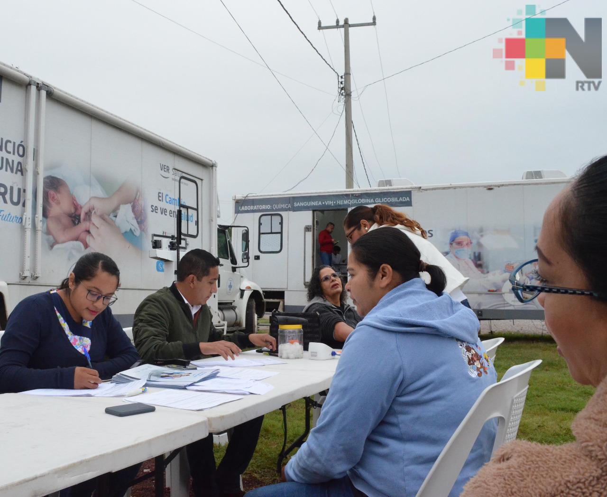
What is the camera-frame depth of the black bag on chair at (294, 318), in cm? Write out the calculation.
Edges: (268, 332), (321, 332)
Actual span across the view: about 37.4 cm
Span in pixels = 321 - 268 = 53 px
Focal length: about 530 px
Depth = focal length * actual span / span in pixels = 530 * 37.4 / 53 = 374.0 cm
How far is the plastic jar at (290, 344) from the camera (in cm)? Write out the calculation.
Edges: (290, 324), (290, 359)
Actual span across the view: about 22.5 cm
Span in pixels = 359 - 324 = 35 px
Depth = focal length * actual span / span in pixels = 530 * 22.5 / 35 = 340.7 cm
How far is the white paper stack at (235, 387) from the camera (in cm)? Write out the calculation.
Edges: (195, 383), (271, 389)
Actual span across the view: about 31.6 cm
Span in pixels = sqrt((271 - 195)^2 + (389 - 383)^2) = 76 px
Depth = focal length * actual span / span in pixels = 530 * 31.6 / 76 = 220.4 cm
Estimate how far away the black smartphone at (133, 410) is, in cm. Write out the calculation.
Edges: (105, 413), (153, 405)
Actual span across the view: about 15.6 cm
Span in pixels = sqrt((153 - 105)^2 + (413 - 405)^2) = 49 px
Depth = focal length * actual span / span in pixels = 530 * 15.6 / 49 = 168.7 cm
